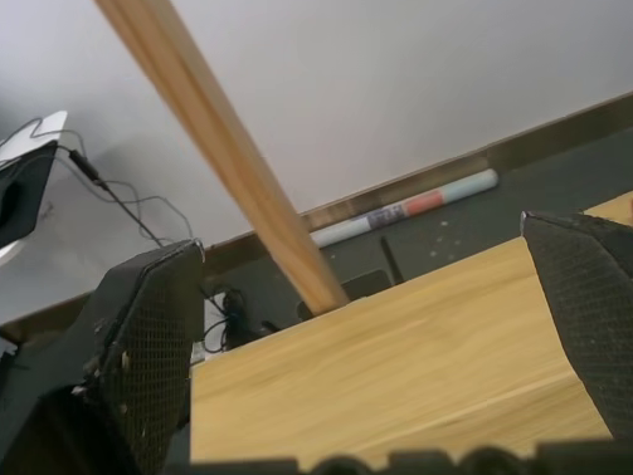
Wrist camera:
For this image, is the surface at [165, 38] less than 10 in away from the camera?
Yes
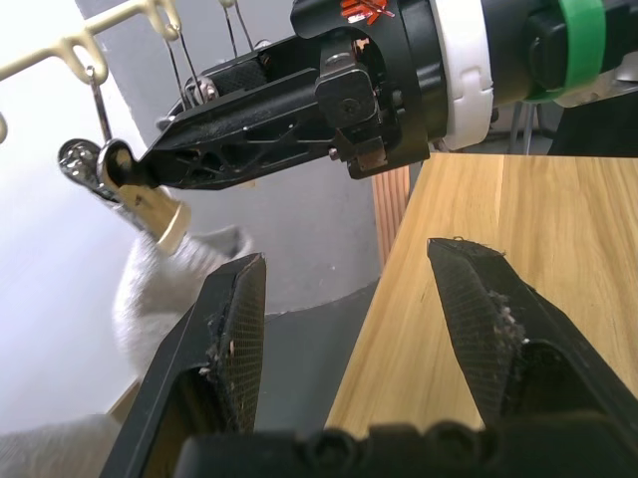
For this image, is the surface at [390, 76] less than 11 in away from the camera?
Yes
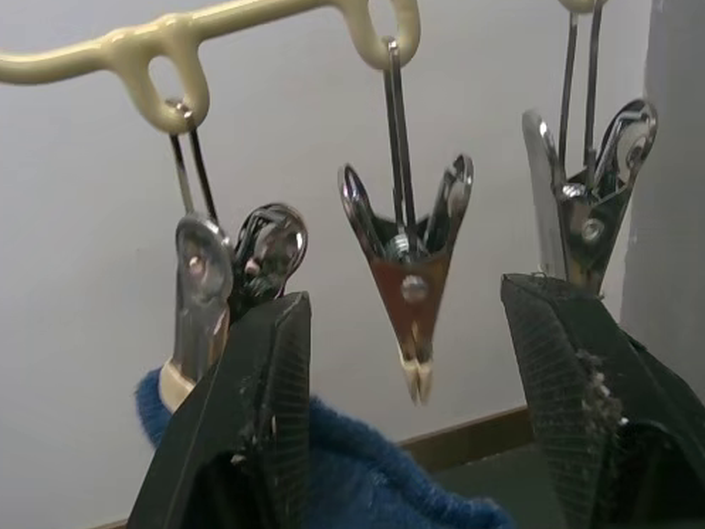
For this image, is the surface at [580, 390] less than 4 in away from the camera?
Yes
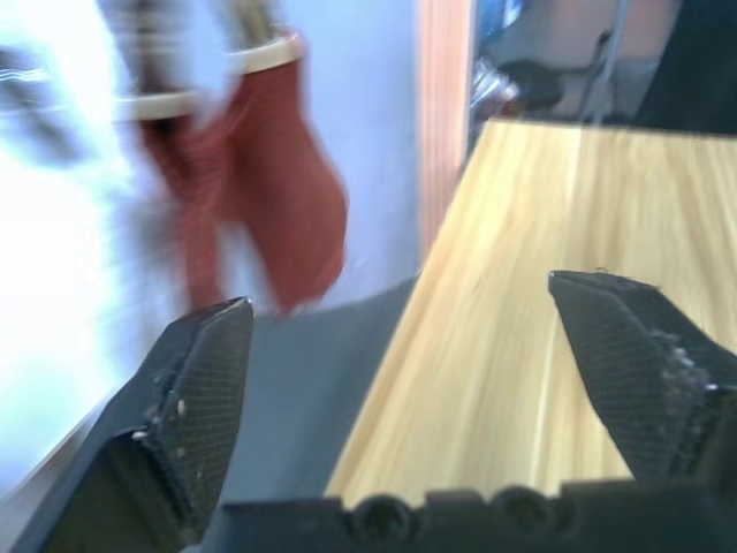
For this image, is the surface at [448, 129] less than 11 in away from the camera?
No
